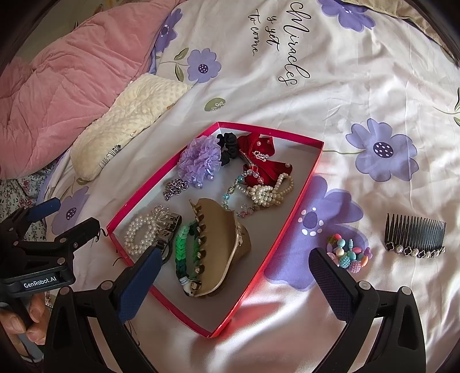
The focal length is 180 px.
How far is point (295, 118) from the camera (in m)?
0.309
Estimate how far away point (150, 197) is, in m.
0.262
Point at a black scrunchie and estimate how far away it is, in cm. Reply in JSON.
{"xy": [227, 140], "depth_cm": 28.0}
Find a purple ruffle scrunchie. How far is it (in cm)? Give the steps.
Pixel: (200, 161)
Edges: (188, 182), (214, 137)
Size in pixels = sqrt((214 - 188)^2 + (182 - 137)^2) = 52 px
Actual size: about 7.4 cm
Distance from the camera = focal length * actual size / size in pixels = 180 * 7.4 / 52 = 25.6 cm
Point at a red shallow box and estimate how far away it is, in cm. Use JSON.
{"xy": [208, 315], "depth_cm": 13.8}
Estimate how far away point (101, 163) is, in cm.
34.6
